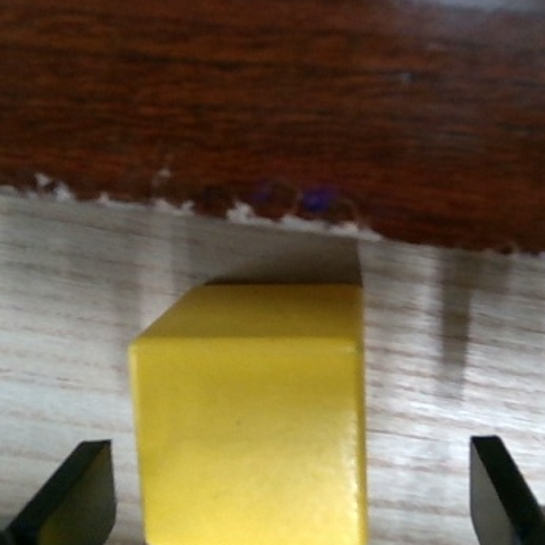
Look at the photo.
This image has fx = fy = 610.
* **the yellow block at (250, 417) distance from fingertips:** 4 centimeters
